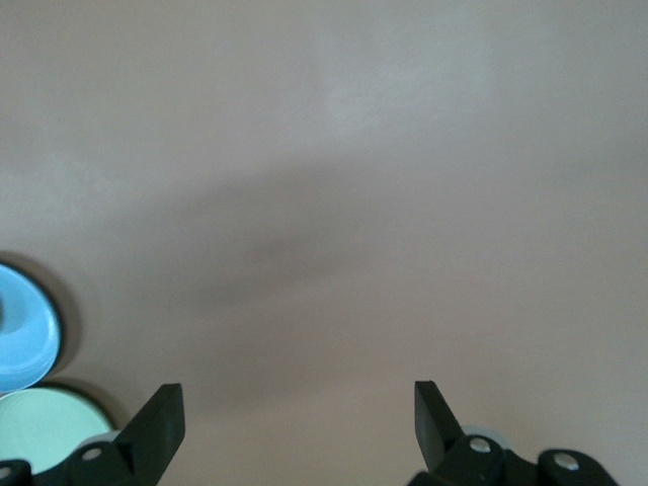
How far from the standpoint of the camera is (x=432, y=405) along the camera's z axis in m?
0.128

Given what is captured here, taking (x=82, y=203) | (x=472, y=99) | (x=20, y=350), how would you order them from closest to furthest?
(x=472, y=99)
(x=82, y=203)
(x=20, y=350)

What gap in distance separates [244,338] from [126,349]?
0.578 ft

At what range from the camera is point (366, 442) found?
1.953ft

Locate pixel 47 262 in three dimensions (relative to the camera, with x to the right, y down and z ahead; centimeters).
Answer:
(-38.5, 2.5, 53.5)

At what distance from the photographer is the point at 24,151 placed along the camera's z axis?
0.499 meters

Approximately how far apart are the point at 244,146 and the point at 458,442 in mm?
445

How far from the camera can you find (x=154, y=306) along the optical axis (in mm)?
548

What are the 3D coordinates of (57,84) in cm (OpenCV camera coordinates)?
(-33.2, -19.7, 47.8)

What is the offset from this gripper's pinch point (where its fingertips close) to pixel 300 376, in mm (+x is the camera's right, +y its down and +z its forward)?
(-28, 132, 406)

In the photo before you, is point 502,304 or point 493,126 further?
point 502,304

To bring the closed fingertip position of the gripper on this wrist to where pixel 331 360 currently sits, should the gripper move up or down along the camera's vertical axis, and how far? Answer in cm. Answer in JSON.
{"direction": "down", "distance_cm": 10.7}

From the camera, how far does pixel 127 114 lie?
485 millimetres

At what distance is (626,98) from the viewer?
1.532ft

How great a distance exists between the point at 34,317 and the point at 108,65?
1.178ft

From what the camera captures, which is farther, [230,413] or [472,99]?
[230,413]

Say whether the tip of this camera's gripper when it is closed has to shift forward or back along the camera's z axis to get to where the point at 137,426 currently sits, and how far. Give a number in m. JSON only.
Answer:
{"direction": "back", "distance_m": 0.047}

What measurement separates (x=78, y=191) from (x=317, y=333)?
0.371m

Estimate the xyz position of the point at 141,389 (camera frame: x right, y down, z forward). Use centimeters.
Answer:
(-27.7, 21.7, 58.2)

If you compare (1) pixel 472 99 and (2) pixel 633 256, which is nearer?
(1) pixel 472 99

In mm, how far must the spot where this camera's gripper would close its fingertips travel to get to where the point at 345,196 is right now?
363

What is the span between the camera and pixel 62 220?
0.520 metres

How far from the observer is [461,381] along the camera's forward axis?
565mm

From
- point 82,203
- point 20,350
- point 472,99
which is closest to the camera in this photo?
point 472,99

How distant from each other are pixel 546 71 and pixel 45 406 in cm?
82.8

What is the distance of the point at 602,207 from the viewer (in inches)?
19.66

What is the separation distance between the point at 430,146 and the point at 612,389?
445 mm
